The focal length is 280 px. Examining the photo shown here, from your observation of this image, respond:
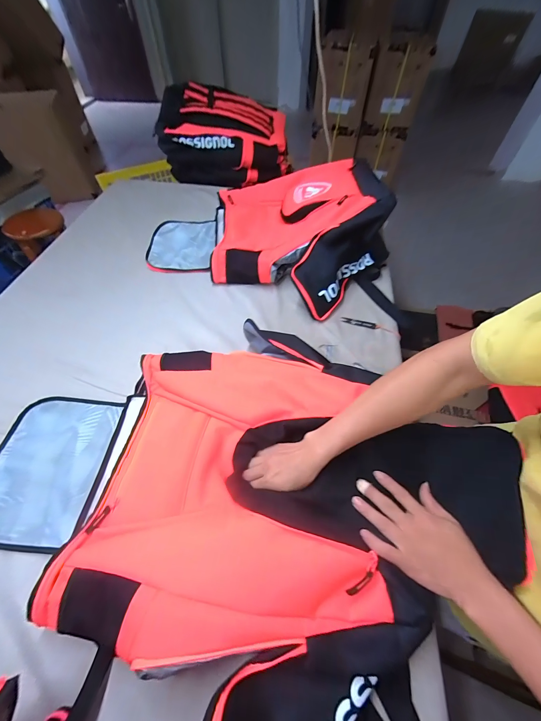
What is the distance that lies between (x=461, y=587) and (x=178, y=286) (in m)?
0.909

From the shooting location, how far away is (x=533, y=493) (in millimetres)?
312

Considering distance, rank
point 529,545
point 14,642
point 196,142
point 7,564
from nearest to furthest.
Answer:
point 529,545 < point 14,642 < point 7,564 < point 196,142

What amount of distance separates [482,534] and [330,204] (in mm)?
851

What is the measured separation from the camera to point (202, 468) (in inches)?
19.76

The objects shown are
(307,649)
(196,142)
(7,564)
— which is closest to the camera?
(307,649)

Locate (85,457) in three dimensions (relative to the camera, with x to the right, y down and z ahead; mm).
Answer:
(-383, 201, 572)

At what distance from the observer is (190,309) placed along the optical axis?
2.693 ft

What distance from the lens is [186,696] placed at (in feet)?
1.380

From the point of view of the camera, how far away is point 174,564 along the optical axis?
0.400 m

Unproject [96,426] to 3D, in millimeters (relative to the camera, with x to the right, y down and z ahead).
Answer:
(-384, 146, 609)

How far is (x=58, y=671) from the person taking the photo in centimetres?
41.3

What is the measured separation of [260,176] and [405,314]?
1.100 metres

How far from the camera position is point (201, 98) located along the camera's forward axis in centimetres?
128.0

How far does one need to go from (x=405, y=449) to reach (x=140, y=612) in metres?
0.458

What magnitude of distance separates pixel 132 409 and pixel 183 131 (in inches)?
48.10

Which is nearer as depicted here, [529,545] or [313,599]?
[529,545]

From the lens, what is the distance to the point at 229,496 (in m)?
0.461

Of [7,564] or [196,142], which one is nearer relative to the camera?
[7,564]

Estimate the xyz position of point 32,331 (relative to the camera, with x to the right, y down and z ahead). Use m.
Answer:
(-0.696, -0.086, 0.807)

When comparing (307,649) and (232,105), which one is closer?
(307,649)

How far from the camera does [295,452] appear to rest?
1.511 ft

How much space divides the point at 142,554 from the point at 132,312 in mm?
612
